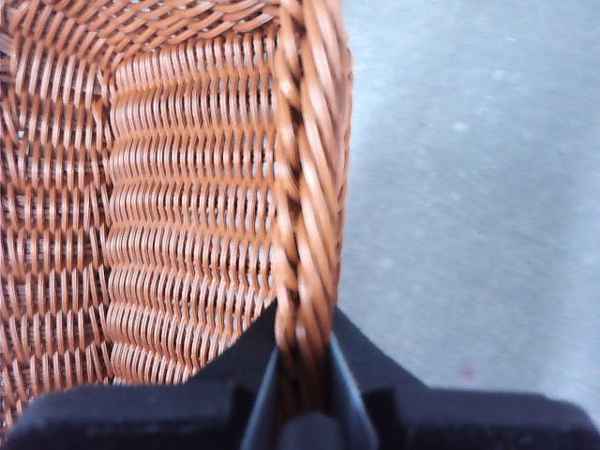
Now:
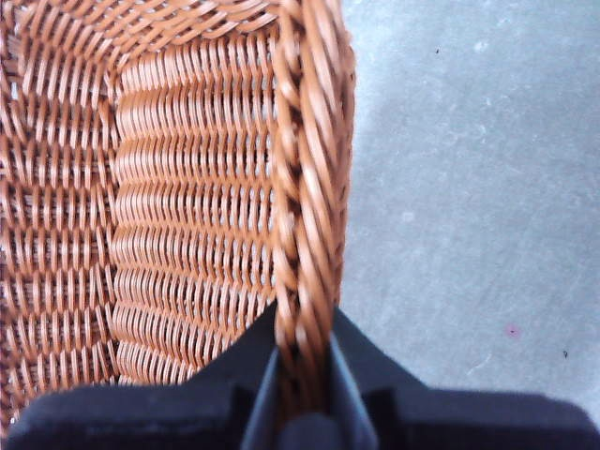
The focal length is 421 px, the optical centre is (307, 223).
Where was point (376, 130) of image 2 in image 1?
[365, 183]
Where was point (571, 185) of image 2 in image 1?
[525, 254]
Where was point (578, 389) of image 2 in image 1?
hidden
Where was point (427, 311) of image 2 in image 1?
[399, 350]
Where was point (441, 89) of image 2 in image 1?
[424, 157]
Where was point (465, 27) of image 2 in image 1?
[448, 108]
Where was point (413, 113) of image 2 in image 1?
[399, 174]
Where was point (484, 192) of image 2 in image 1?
[454, 251]
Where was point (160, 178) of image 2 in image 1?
moved
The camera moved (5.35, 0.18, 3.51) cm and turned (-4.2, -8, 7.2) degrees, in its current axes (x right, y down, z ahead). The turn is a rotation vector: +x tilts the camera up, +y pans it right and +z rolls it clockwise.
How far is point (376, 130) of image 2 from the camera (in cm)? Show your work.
Same point in image 1: (365, 183)
Lens distortion: small
With the camera's turn undone = (365, 183) rotated by (4.2, 8, -7.2) degrees = (420, 139)
Disparity in x = 420 - 376 = 44 px
Pixels from centre = 420 - 307 = 113 px
Depth = (focal length * move right - pixels from centre * move ahead) / disparity = (421 * 5.35 - 113 * 3.51) / 44 = (2252.35 - 396.63) / 44 = 1855.72 / 44 = 42.2 cm
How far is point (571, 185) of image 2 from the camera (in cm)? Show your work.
Same point in image 1: (525, 254)
Lens distortion: small
With the camera's turn undone = (525, 254) rotated by (4.2, 8, -7.2) degrees = (606, 191)
Disparity in x = 606 - 571 = 35 px
Pixels from centre = 606 - 307 = 299 px
Depth = (focal length * move right - pixels from centre * move ahead) / disparity = (421 * 5.35 - 299 * 3.51) / 35 = (2252.35 - 1049.49) / 35 = 1202.86 / 35 = 34.4 cm
